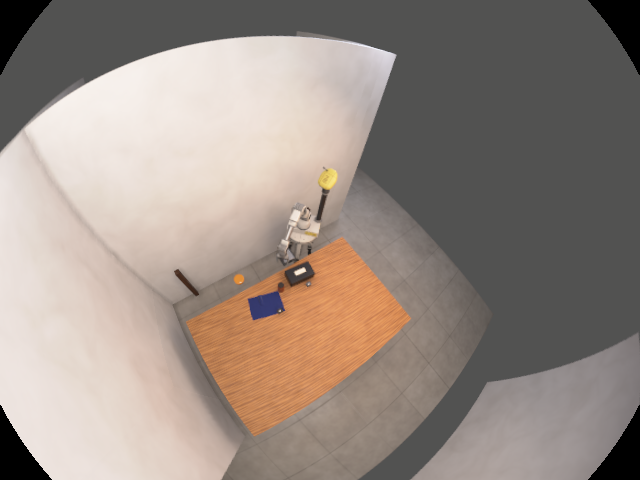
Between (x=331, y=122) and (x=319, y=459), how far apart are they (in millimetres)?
3654

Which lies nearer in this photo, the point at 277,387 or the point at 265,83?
the point at 265,83

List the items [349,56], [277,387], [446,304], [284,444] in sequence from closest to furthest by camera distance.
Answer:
1. [349,56]
2. [277,387]
3. [284,444]
4. [446,304]

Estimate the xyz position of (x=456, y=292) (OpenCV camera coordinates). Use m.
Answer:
(2.373, 0.913, 3.179)

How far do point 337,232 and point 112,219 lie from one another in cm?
298.4

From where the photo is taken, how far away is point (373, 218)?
12.328 ft

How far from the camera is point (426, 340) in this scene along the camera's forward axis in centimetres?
264.7

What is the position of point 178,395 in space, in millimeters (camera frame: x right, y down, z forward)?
(-1106, 1216, 1127)

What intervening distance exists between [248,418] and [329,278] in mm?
1553

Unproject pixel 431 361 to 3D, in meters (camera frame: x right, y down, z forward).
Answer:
(1.591, 1.733, 2.471)

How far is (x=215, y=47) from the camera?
0.76 metres

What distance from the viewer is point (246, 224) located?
220.9 cm

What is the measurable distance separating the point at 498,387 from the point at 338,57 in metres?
4.53

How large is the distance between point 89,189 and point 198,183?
33.67 inches

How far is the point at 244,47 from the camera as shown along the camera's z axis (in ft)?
2.81

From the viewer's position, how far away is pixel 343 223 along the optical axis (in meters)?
3.57

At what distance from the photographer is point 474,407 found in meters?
2.00

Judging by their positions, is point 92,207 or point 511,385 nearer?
point 92,207

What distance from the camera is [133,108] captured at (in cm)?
71.4

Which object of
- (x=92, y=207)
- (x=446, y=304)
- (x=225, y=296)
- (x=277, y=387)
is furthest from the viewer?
(x=446, y=304)

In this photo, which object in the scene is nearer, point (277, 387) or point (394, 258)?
point (277, 387)

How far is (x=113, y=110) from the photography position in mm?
627

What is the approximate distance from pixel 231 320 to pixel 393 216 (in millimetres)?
3258
